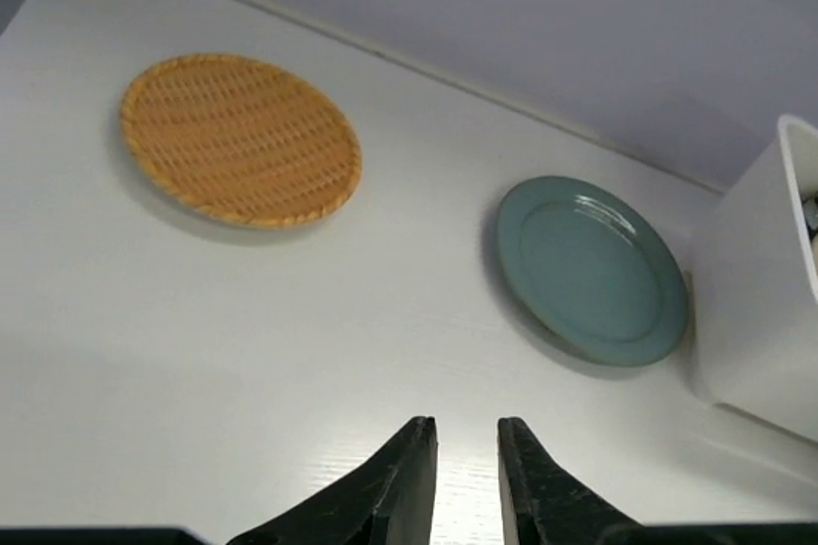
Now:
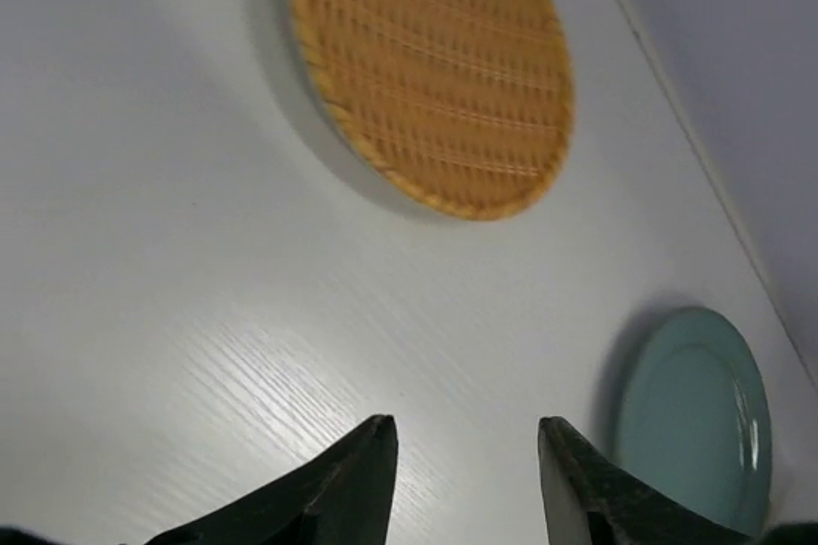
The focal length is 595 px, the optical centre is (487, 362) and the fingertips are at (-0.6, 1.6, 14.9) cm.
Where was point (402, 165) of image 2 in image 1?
[258, 214]
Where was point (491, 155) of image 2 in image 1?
[313, 179]
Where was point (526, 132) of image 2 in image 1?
[327, 154]
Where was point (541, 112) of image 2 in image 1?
[329, 137]
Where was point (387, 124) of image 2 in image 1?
[238, 200]
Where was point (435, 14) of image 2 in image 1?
[231, 128]
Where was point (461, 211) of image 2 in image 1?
[309, 216]
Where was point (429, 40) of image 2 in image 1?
[236, 143]
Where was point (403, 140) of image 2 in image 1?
[253, 202]
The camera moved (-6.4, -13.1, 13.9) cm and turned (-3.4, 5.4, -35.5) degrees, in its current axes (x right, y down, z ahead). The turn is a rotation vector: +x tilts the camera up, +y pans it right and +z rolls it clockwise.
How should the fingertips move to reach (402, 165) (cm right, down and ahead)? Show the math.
In image 1: (258, 214)
Lens distortion: small
With the camera's turn undone = (258, 214) rotated by (3.4, -5.4, 35.5) degrees = (338, 43)
Shift in y = 43 - 165 = -122 px
Pixels from centre = 43 - 362 = -319 px
Depth = (focal length · move down - pixels from centre · move ahead) / shift = (595 · (-13.1) - (-319) · 13.9) / (-122) = (-7794.5 - (-4434.1)) / (-122) = -3360.4 / (-122) = 27.5 cm
Right of the camera = (x - centre x) · depth / focal length = (402 - 487) · 27.5 / 595 = -3.9 cm
Down from the camera = (y - centre y) · depth / focal length = (165 - 362) · 27.5 / 595 = -9.1 cm
Offset = (right, down, depth) - fingertips = (-3.9, -9.1, 27.5) - (-0.6, 1.6, 14.9) = (-3.3, -10.7, 12.6) cm
Between the fingers? no
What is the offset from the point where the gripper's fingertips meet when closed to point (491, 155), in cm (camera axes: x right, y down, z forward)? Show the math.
In image 1: (313, 179)
Lens distortion: small
With the camera's turn undone = (313, 179) rotated by (3.4, -5.4, 35.5) degrees = (407, 49)
Shift in y = 49 - 155 = -106 px
Pixels from centre = 49 - 362 = -313 px
Depth = (focal length · move down - pixels from centre · move ahead) / shift = (595 · (-13.1) - (-313) · 13.9) / (-106) = (-7794.5 - (-4350.7)) / (-106) = -3443.8 / (-106) = 32.5 cm
Right of the camera = (x - centre x) · depth / focal length = (491 - 487) · 32.5 / 595 = 0.2 cm
Down from the camera = (y - centre y) · depth / focal length = (155 - 362) · 32.5 / 595 = -11.3 cm
Offset = (right, down, depth) - fingertips = (0.2, -11.3, 32.5) - (-0.6, 1.6, 14.9) = (0.8, -12.9, 17.6) cm
Between the fingers? no
